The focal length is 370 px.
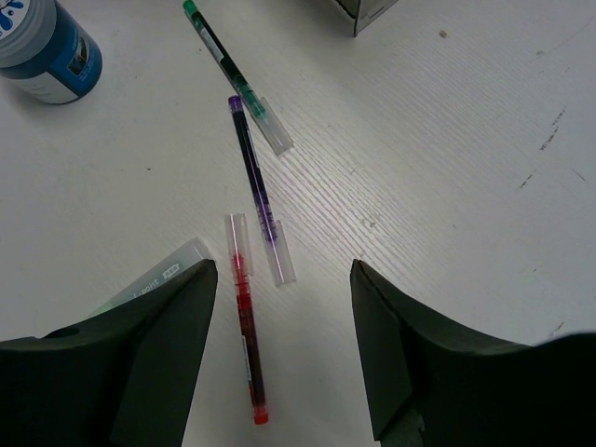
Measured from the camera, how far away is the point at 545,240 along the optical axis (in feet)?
0.83

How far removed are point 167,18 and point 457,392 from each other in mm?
326

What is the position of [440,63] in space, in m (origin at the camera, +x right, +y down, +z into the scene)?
(0.107, -0.125, 0.273)

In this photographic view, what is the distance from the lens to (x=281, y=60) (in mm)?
277

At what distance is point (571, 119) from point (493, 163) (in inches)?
2.67

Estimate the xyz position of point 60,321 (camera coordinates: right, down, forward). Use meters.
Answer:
(-0.170, 0.066, 0.257)

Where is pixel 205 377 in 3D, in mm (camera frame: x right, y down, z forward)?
(-64, 102, 248)

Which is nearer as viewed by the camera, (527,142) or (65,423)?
(65,423)

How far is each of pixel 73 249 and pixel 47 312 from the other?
4.8 cm

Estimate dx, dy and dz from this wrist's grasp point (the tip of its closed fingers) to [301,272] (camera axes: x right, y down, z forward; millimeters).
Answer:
(8, 14, 107)

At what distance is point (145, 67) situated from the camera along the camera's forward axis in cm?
28.0

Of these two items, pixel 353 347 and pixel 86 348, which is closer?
pixel 86 348

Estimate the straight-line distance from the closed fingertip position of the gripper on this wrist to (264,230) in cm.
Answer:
11.1

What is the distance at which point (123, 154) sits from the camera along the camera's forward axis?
0.27 meters

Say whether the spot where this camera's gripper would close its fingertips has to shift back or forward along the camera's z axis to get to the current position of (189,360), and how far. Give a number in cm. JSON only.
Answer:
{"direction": "back", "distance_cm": 3.4}

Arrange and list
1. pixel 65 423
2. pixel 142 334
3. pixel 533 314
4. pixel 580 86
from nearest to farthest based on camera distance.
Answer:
pixel 65 423 → pixel 142 334 → pixel 533 314 → pixel 580 86

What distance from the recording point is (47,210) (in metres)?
0.27

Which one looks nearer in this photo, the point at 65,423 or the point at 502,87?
the point at 65,423

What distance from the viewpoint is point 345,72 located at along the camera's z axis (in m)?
0.28

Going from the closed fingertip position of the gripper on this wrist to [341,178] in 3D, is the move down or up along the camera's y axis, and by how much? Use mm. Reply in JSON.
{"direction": "up", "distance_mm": 53}

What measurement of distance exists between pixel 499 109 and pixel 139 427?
294 millimetres

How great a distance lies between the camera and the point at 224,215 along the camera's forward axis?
26.3 centimetres

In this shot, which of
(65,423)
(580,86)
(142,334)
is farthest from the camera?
(580,86)

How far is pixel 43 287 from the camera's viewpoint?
261 millimetres

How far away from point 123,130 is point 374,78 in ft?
0.64

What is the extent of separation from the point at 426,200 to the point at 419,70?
10.0 cm

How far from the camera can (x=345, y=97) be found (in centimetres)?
27.2
